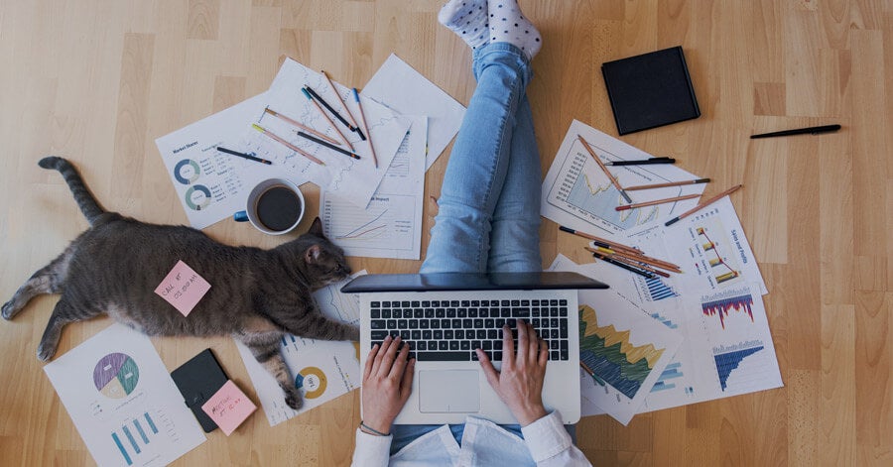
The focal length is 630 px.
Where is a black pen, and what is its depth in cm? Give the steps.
Location: (799, 131)
Opposite edges: (750, 137), (839, 127)
Apparent size = √((839 − 750)² + (137 − 127)²) = 90 px
True size ≈ 18.3 cm
Depth = focal length × true size / apparent size = 630 × 18.3 / 90 = 128.1 cm
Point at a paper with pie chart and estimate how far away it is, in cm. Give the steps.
Location: (312, 360)
Opposite edges: (268, 419), (365, 273)
Apparent size = √((365 − 268)² + (419 − 273)²) = 175 px
True size ≈ 35.4 cm
Depth = focal length × true size / apparent size = 630 × 35.4 / 175 = 127.4 cm
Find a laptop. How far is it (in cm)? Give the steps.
Location: (470, 327)
Opposite edges: (361, 327), (577, 345)
Apparent size = √((577 − 361)² + (345 − 327)²) = 217 px
True size ≈ 37.2 cm
Depth = focal length × true size / apparent size = 630 × 37.2 / 217 = 108.0 cm
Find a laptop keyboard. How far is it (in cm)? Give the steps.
Location: (467, 325)
Opposite edges: (370, 327), (567, 325)
Apparent size = √((567 − 370)² + (327 − 325)²) = 197 px
True size ≈ 33.7 cm
Depth = focal length × true size / apparent size = 630 × 33.7 / 197 = 107.8 cm
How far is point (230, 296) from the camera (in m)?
1.239
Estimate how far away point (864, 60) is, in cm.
130.4
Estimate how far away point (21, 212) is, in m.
1.311
